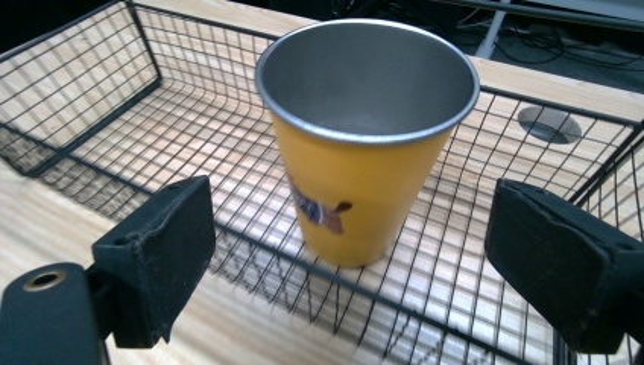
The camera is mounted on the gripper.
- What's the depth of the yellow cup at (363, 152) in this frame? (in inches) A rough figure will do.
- 4 inches
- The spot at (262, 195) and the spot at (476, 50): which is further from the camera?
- the spot at (476, 50)
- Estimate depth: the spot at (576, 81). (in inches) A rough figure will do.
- 13 inches
